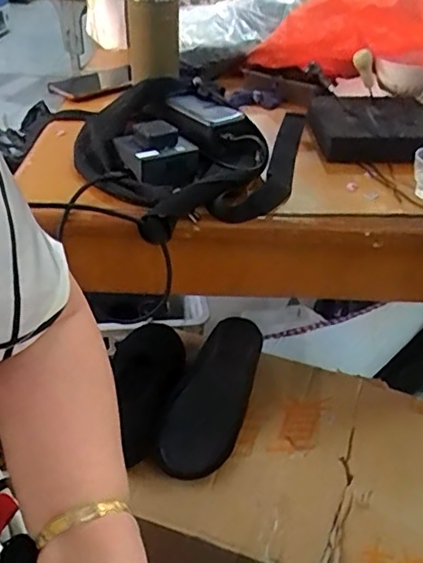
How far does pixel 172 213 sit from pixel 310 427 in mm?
329

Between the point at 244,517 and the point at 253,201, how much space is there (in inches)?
13.86

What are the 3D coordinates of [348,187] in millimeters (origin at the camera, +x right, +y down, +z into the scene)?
(154, -105, 633)

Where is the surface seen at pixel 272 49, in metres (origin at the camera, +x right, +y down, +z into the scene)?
(0.096, -0.368, 0.912)

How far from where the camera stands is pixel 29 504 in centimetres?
32.4

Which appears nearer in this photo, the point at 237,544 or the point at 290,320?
the point at 237,544

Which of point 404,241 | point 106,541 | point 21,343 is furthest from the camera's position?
point 404,241

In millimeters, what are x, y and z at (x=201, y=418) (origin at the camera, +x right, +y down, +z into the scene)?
(-13, 174, 683)

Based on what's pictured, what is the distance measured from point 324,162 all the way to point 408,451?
0.368m

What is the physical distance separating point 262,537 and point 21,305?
0.419 meters

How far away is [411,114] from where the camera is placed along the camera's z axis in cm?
71.9

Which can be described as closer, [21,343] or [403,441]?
[21,343]

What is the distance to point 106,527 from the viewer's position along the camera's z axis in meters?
0.303

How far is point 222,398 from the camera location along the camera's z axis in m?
0.704

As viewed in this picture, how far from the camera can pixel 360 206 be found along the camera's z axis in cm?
60.0

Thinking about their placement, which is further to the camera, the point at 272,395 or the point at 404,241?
the point at 272,395

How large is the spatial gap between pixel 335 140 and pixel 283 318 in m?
0.612

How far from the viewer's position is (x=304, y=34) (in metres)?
0.879

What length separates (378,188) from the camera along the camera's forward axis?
62.4 cm

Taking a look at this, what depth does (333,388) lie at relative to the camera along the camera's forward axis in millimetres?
752

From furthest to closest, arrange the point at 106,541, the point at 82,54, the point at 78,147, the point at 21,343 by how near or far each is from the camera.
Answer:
the point at 82,54
the point at 78,147
the point at 21,343
the point at 106,541

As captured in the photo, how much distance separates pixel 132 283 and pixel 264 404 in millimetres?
239

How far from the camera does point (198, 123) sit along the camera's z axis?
65.7 centimetres
